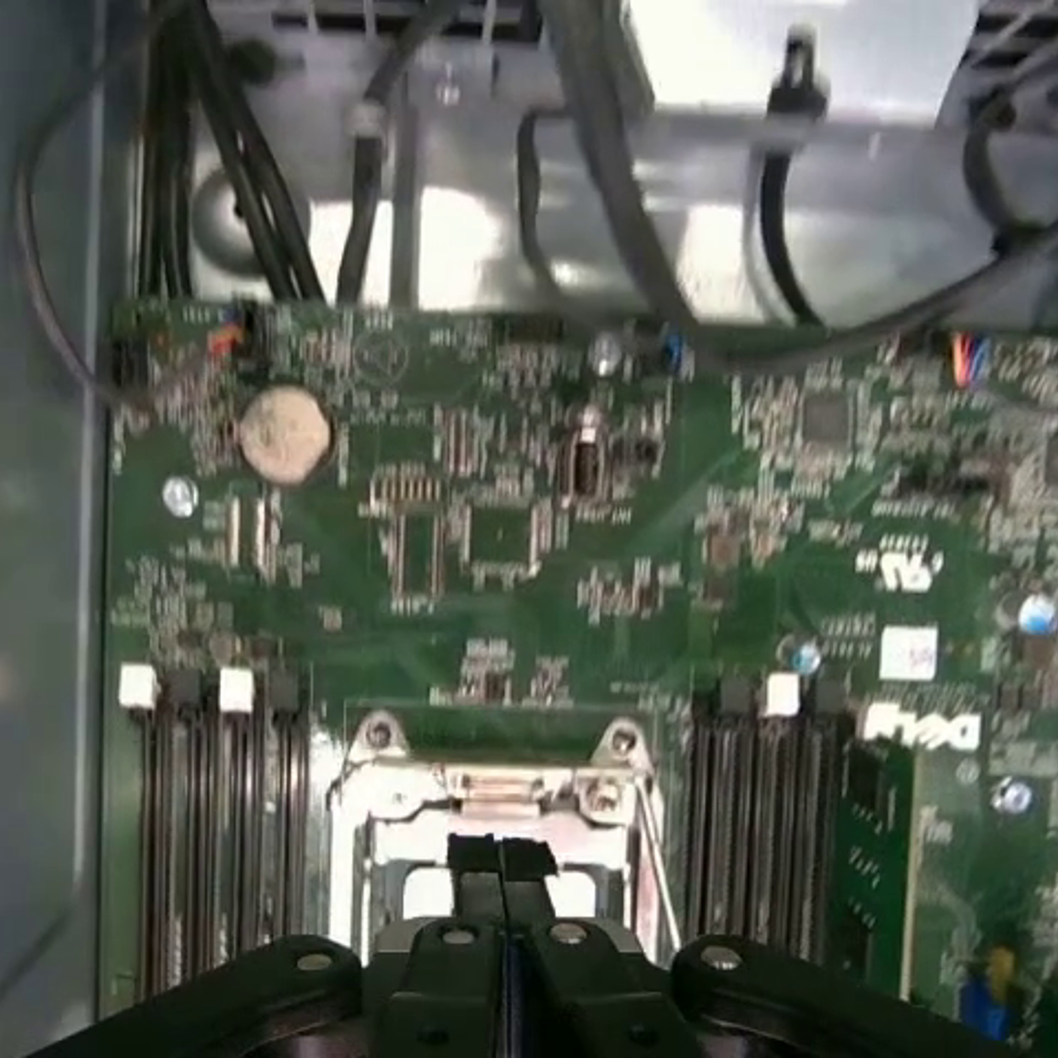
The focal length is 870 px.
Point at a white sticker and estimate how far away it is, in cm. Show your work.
Location: (907, 649)
Edge pixels: (880, 653), (937, 653)
Apparent span = 937 - 880 = 57 px
True span ~ 1.4 cm
Depth = focal length * true span / apparent span = 870 * 1.4 / 57 = 21.4 cm
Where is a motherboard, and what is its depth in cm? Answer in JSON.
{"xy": [790, 649], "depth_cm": 20.4}
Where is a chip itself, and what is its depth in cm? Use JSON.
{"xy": [825, 408], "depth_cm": 20.3}
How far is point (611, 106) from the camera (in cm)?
12.7
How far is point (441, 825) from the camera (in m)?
0.20
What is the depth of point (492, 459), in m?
0.20
